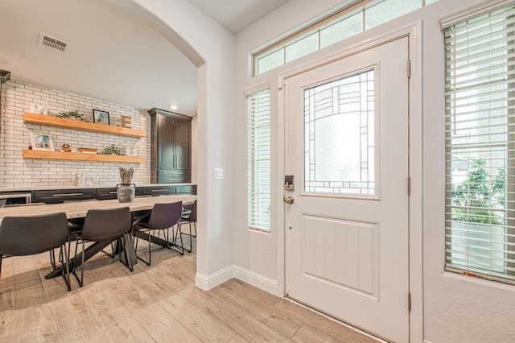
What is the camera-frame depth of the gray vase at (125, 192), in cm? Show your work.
Edges: (116, 192), (135, 192)
Physical span across the view ≈ 24.1 cm
Span in pixels = 135 - 116 = 19 px
Focal length ≈ 220 px
Depth = focal length · physical span / span in pixels = 220 · 24.1 / 19 = 279.1 cm
